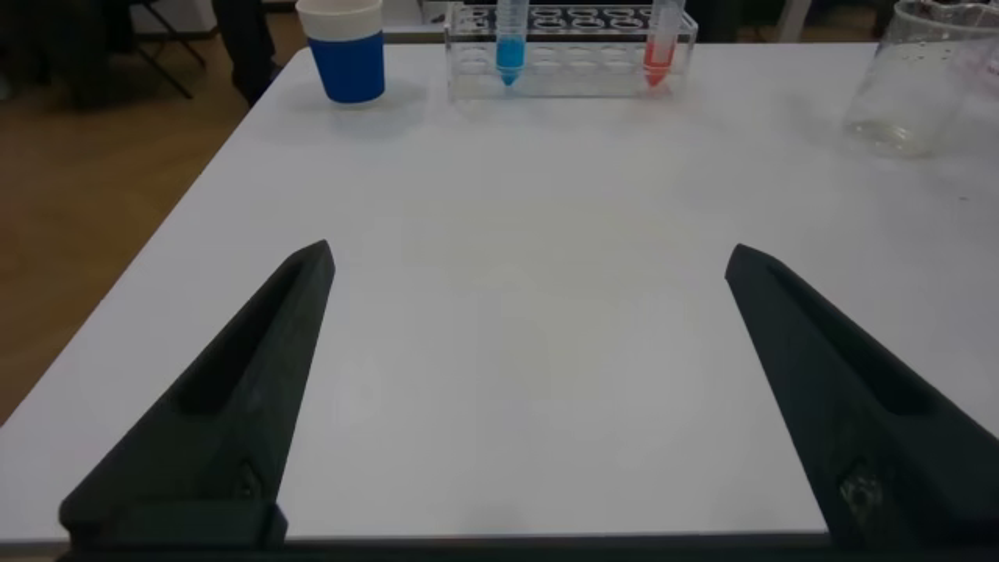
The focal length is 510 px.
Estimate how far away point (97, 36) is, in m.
1.88
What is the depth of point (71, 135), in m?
1.97
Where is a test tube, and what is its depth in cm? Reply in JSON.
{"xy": [511, 53], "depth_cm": 48.5}
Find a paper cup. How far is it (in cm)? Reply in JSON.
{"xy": [341, 22], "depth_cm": 43.4}
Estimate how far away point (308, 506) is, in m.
0.22
